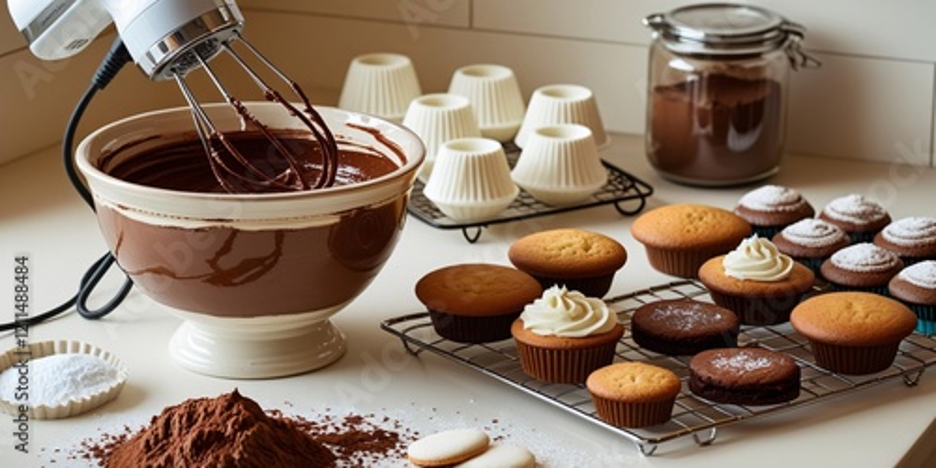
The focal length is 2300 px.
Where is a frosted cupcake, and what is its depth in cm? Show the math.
Pixel: (566, 336)
Edges: (517, 345), (622, 326)
Span in the image = √((622 − 517)² + (345 − 326)²) = 107 px
True span ≈ 6.3 cm
Distance from the camera = focal length × true span / span in the image = 2300 × 6.3 / 107 = 135.4 cm
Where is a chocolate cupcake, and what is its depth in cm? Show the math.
Pixel: (476, 300)
Edges: (422, 302), (541, 292)
Span in the image = √((541 − 422)² + (302 − 292)²) = 119 px
True span ≈ 7.4 cm
Distance from the camera = focal length × true span / span in the image = 2300 × 7.4 / 119 = 143.0 cm
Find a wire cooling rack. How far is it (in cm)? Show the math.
Pixel: (530, 206)
Edges: (412, 214), (652, 190)
Span in the image = √((652 − 412)² + (214 − 190)²) = 241 px
True span ≈ 17.9 cm
Distance from the camera = focal length × true span / span in the image = 2300 × 17.9 / 241 = 170.8 cm
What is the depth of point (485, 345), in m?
1.430
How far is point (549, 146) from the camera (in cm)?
166.2
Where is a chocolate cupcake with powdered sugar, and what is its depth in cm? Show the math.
Pixel: (772, 208)
Edges: (734, 212), (811, 206)
Span in the image = √((811 − 734)² + (212 − 206)²) = 77 px
True span ≈ 5.4 cm
Distance from the camera = focal length × true span / span in the image = 2300 × 5.4 / 77 = 161.3 cm
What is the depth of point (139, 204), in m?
1.341
